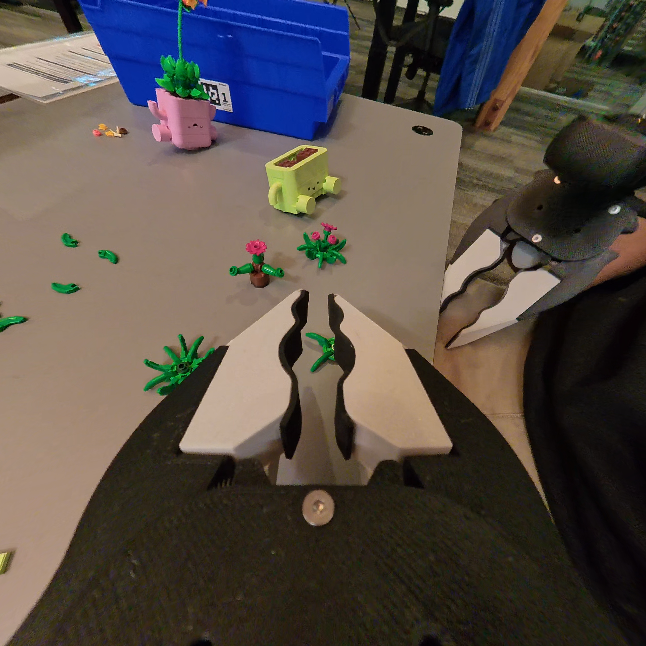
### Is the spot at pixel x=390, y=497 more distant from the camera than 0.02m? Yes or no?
yes

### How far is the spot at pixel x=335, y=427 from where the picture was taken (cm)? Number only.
17.0

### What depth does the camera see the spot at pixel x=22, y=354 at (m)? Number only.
0.174

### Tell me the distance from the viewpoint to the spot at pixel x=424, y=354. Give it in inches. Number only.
8.1

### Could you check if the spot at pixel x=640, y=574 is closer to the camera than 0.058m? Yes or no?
no

